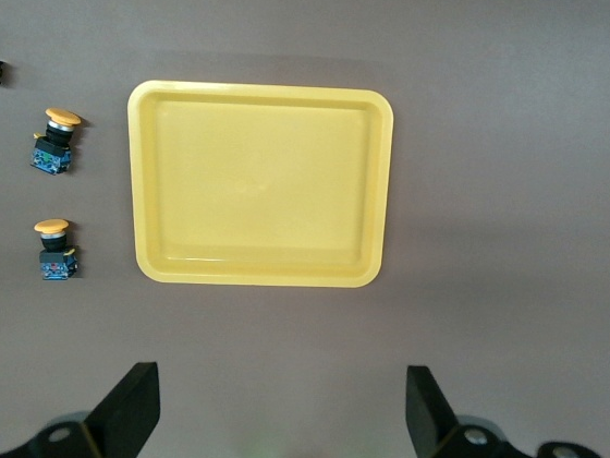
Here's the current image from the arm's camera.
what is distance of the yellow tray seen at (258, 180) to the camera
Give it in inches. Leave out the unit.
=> 22.6
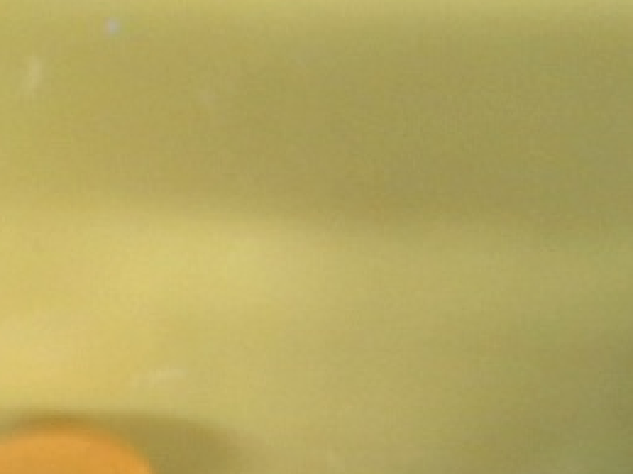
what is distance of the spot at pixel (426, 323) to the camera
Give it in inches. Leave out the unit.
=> 6.3
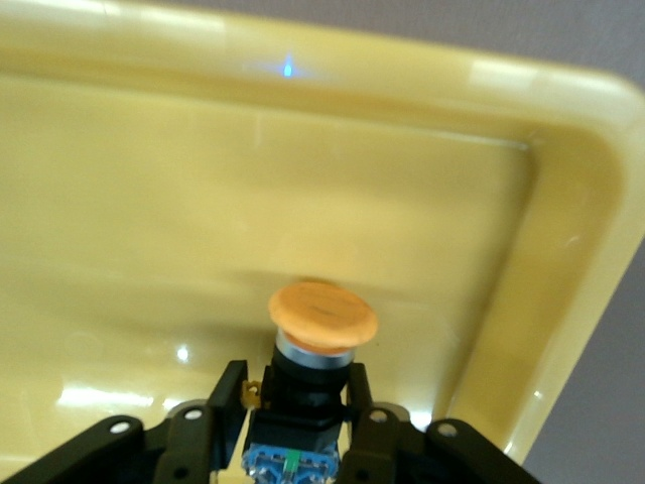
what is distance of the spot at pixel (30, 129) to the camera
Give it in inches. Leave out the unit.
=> 5.0
